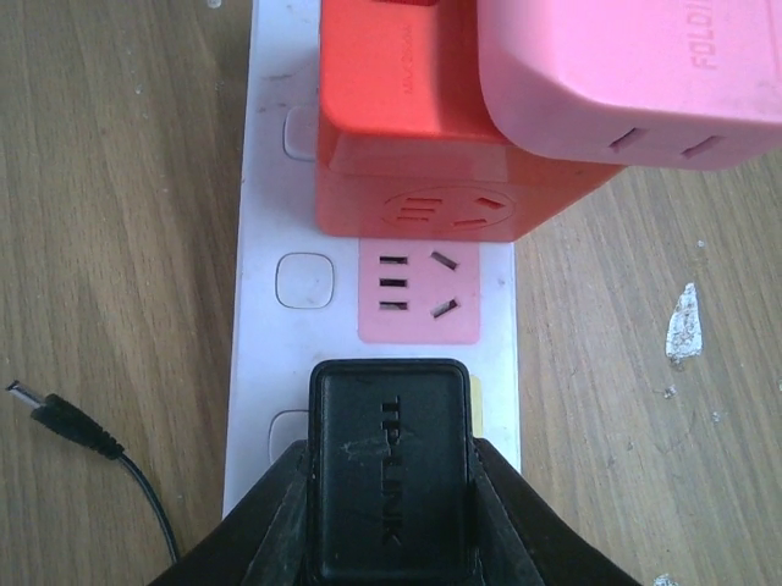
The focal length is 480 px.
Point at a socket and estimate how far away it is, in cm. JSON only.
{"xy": [419, 286], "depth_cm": 13.3}
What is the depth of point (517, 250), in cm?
16.9
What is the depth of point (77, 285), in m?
0.158
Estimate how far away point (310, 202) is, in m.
0.135
